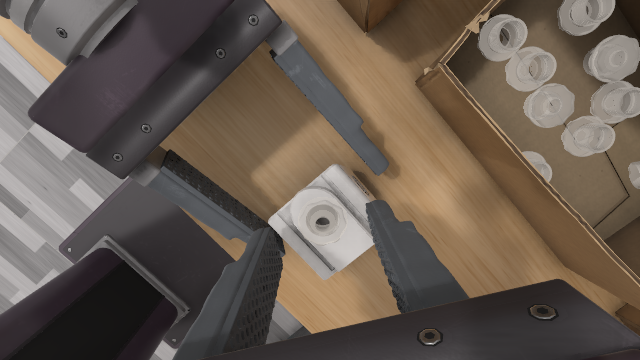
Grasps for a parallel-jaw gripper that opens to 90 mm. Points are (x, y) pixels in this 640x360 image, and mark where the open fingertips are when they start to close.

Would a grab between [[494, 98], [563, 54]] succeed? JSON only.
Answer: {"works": true}

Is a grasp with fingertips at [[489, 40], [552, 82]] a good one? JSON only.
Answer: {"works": false, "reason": "too_narrow"}

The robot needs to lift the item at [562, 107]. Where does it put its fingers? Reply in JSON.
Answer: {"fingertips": [[494, 91], [557, 45]]}

